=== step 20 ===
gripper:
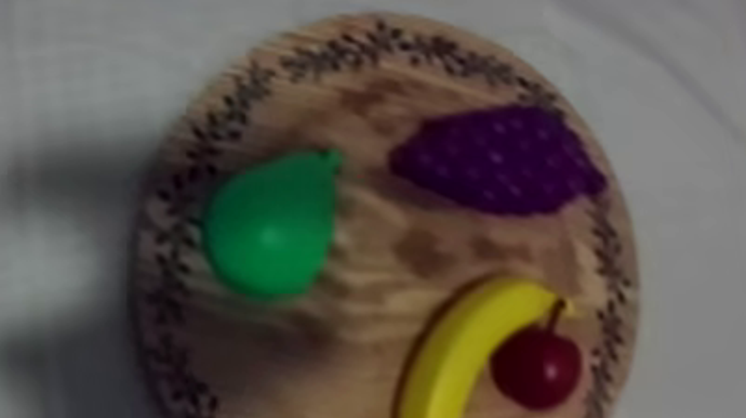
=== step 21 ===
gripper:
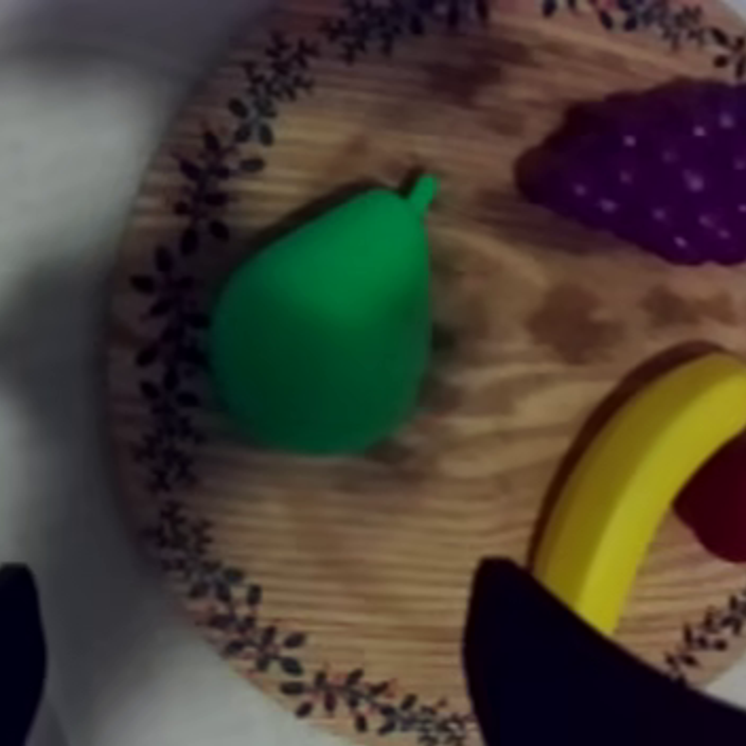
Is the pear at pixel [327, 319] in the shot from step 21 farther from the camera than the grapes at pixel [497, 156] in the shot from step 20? nope
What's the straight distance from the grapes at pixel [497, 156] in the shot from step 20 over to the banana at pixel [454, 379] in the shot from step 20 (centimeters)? 11.9
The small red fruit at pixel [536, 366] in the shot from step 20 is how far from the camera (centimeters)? 37.4
